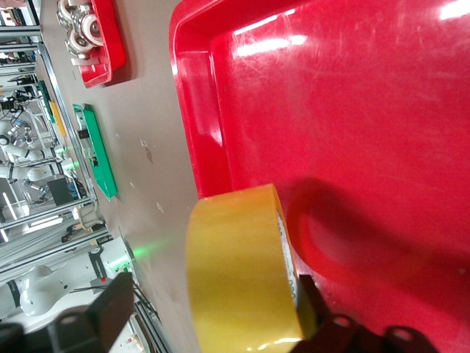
Question: displacement to the red tray at column 333, row 101, fingertip origin, gripper axes
A) 6.6 centimeters left, 10.3 centimeters up, 0.9 centimeters forward
B) 6.6 centimeters left, 10.3 centimeters down, 0.9 centimeters forward
C) 6.6 centimeters right, 10.3 centimeters up, 0.9 centimeters forward
D) 6.6 centimeters right, 10.3 centimeters down, 0.9 centimeters forward
Answer: C)

Question: Is the tool tip left of the tape at column 242, row 286?
A) No
B) Yes
Answer: B)

